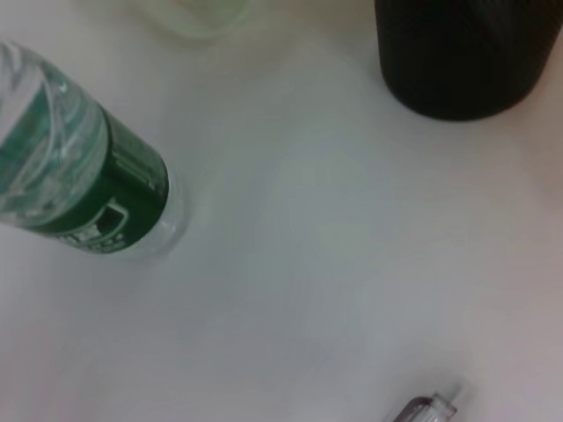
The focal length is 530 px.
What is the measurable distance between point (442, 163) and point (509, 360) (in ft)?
0.302

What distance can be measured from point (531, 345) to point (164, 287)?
0.169 metres

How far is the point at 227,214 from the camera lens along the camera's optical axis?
0.889ft

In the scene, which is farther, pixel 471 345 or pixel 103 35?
pixel 103 35

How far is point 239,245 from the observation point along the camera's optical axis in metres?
0.264

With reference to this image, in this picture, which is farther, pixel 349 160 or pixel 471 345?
pixel 349 160

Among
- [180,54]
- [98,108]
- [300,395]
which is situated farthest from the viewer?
[180,54]

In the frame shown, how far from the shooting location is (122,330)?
0.264 m

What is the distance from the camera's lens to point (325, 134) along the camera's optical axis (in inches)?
10.73

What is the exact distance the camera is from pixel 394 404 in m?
0.227

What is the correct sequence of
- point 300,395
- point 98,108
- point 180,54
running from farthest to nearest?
point 180,54 > point 300,395 > point 98,108

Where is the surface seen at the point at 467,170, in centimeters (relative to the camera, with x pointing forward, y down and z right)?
(25.1, -1.9, 8.4)

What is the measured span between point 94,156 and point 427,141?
153mm

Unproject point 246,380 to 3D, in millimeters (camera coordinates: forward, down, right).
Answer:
(244, 77, -18)

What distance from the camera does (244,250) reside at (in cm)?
26.3

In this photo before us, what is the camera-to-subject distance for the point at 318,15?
0.971ft

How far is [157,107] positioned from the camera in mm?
301

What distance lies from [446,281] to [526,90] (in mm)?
98

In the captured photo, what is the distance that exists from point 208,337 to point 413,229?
0.359 ft

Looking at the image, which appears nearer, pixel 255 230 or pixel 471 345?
pixel 471 345

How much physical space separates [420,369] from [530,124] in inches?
4.89

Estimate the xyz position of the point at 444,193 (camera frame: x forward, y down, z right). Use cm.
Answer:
(25.0, -0.9, 7.4)

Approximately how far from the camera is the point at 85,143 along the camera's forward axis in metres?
0.193
